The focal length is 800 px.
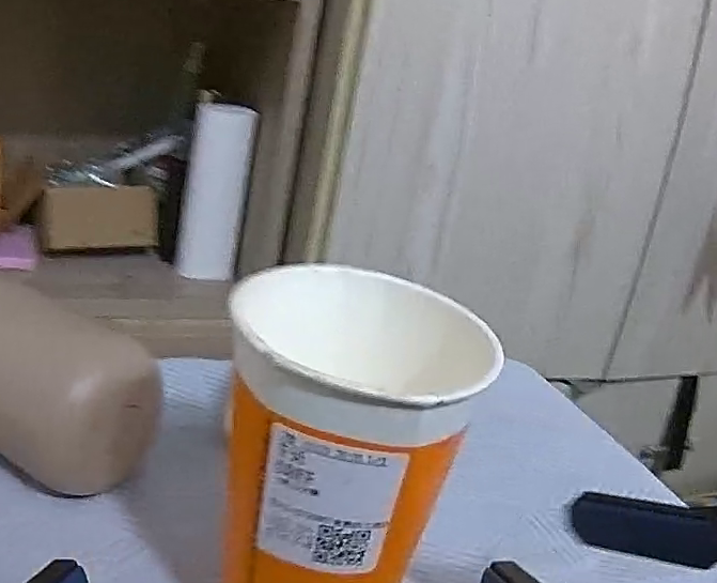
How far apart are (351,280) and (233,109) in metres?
0.53

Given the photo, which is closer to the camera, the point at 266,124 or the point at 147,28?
the point at 266,124

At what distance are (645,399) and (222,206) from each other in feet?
1.87

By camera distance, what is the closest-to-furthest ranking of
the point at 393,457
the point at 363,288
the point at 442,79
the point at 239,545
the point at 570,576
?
the point at 393,457
the point at 239,545
the point at 363,288
the point at 570,576
the point at 442,79

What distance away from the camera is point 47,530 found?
0.30 m

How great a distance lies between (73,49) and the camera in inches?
33.34

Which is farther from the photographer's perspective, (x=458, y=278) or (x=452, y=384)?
(x=458, y=278)

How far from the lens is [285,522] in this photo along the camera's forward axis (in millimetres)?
228

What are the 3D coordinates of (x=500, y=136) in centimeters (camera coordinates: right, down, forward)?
(13.1, -14.3, 71.5)

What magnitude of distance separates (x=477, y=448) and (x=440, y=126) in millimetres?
342

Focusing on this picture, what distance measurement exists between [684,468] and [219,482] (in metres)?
0.90

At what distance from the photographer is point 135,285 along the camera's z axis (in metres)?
0.75

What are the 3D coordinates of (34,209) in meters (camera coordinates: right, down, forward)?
(-0.337, -0.093, 0.789)

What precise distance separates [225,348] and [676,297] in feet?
1.74

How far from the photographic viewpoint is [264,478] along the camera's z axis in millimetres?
225

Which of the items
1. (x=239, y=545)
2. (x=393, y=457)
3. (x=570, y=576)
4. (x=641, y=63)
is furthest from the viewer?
(x=641, y=63)

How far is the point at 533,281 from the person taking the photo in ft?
2.62

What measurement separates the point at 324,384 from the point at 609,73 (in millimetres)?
633

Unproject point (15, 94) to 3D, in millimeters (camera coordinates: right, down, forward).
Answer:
(-386, -236, 841)

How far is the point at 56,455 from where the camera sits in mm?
304

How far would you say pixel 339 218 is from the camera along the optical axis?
69.1 cm

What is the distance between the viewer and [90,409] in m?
0.30
